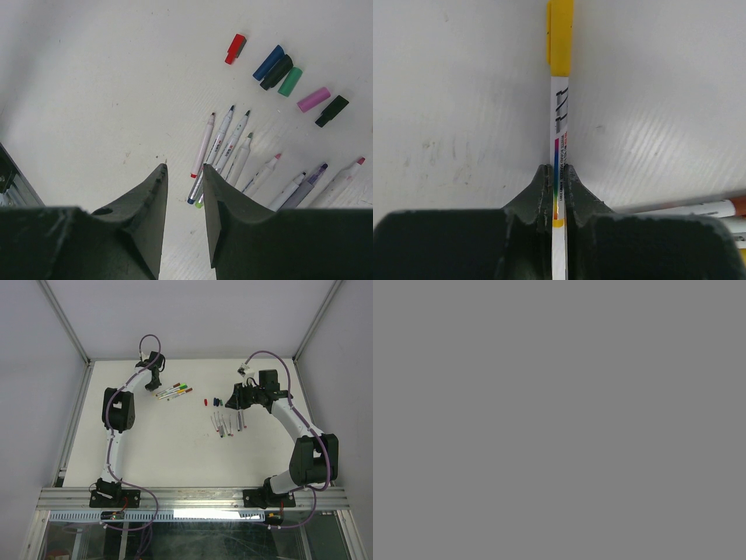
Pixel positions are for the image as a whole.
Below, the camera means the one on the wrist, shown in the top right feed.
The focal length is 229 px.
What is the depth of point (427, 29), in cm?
13.2
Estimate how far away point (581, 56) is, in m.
0.129
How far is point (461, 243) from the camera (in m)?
0.032
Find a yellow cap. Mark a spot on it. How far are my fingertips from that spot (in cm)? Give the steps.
Where the fingertips would meet: at (559, 170), depth ≈ 14.9 cm
Yellow cap: at (560, 32), depth ≈ 11.2 cm
Forward = object depth - fingertip depth = 11.2 - 14.9 = -3.7 cm
Right of the fingertips ≈ 0.0 cm
Down from the fingertips ≈ -7.2 cm
Total distance = sqrt(forward^2 + right^2 + down^2) = sqrt((-3.7)^2 + 0.0^2 + (-7.2)^2) = 8.1 cm
